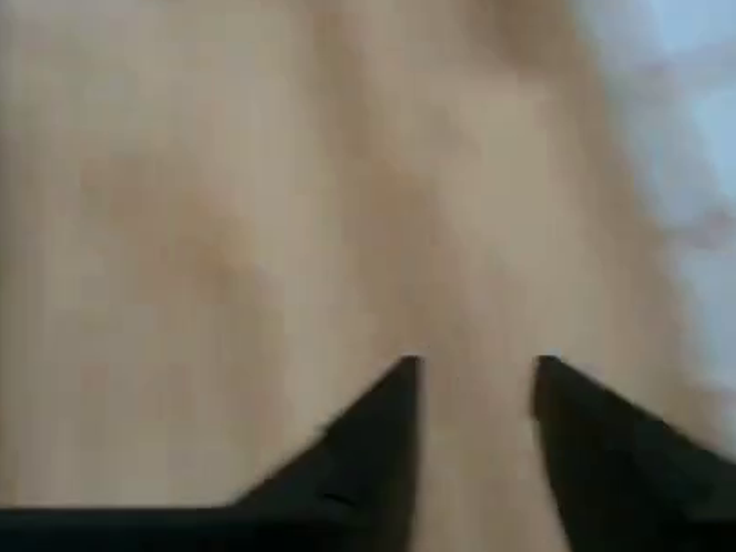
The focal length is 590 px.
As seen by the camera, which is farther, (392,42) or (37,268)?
(37,268)

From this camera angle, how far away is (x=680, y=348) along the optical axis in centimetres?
22.4

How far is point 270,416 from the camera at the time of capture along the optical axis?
296 mm

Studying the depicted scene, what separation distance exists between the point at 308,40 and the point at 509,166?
0.143 meters

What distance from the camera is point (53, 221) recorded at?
0.391 meters

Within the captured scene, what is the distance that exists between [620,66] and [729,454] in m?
0.172

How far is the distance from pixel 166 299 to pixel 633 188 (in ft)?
0.819

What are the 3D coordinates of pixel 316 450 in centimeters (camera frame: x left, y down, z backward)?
(0.6, 2.0, -6.9)

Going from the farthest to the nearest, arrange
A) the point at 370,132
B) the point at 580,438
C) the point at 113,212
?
the point at 113,212, the point at 370,132, the point at 580,438

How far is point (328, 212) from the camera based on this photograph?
12.06 inches

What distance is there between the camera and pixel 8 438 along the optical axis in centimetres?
36.7

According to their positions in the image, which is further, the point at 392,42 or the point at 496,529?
the point at 392,42

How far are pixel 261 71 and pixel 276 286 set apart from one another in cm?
12.8

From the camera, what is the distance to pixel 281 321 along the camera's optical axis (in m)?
0.304

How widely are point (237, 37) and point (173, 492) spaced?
258 millimetres

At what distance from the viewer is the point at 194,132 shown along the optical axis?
0.358m

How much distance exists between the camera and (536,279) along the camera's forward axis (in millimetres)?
254

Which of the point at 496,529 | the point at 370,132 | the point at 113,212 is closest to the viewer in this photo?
the point at 496,529

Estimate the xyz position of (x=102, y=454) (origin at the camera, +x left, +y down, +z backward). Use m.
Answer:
(0.143, 0.097, -0.334)

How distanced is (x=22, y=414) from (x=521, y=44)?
0.349 m

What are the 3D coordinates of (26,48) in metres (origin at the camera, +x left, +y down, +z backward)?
(0.240, -0.161, -0.443)

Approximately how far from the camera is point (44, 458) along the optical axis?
1.158ft
